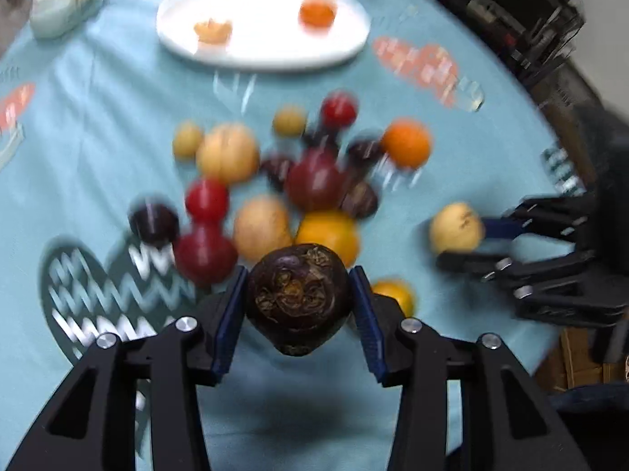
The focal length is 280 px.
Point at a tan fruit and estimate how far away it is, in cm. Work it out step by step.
Position in the image: (229, 156)
Edges: (197, 162), (258, 146)
Size in pixels = sqrt((258 - 197)**2 + (162 - 146)**2) = 63 px
Real size ~ 4.2 cm
Distance from the camera = focal length * real size / size in pixels = 280 * 4.2 / 63 = 18.7 cm
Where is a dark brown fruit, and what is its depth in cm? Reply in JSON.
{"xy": [296, 302], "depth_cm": 9.9}
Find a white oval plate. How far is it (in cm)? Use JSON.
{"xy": [269, 39], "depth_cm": 27.3}
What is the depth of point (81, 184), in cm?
16.9
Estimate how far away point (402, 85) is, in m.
0.28
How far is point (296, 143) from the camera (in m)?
0.22
